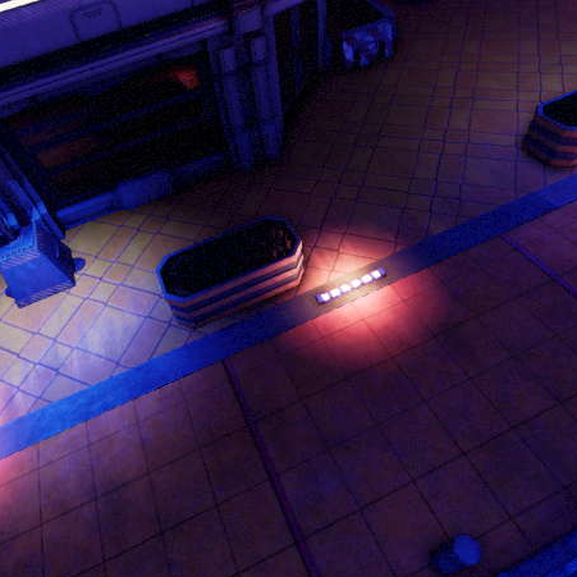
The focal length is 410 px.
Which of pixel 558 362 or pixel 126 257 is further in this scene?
pixel 126 257

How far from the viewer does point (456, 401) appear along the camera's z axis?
5.63 meters

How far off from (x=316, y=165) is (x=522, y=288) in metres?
4.44

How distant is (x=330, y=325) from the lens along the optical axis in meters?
6.39

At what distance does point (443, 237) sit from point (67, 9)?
6558 millimetres

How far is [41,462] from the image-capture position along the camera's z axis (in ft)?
17.8

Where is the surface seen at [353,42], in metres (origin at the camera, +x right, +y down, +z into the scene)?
(1.70, -6.53, 10.60)

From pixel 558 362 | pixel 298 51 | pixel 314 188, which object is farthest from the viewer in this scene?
pixel 298 51

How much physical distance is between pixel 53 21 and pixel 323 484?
6.71 m

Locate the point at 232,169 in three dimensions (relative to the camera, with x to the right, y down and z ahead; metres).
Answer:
(-1.28, -2.68, 8.88)

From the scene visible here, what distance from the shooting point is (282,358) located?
20.1 ft

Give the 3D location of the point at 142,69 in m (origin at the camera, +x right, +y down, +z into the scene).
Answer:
(-2.58, -3.87, 6.71)

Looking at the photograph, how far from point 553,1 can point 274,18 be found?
9.77 meters

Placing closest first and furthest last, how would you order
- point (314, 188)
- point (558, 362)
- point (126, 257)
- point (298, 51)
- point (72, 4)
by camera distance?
point (72, 4) < point (558, 362) < point (126, 257) < point (314, 188) < point (298, 51)

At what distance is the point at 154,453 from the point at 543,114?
8570 mm

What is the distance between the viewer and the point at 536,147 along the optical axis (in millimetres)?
8062

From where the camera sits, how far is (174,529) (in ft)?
16.2

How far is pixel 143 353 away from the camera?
20.7 ft

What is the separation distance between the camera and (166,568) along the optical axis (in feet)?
15.5

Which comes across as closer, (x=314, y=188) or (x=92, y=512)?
(x=92, y=512)

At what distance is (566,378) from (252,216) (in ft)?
17.6

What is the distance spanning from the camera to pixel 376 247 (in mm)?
7229

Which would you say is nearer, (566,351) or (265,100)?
(566,351)
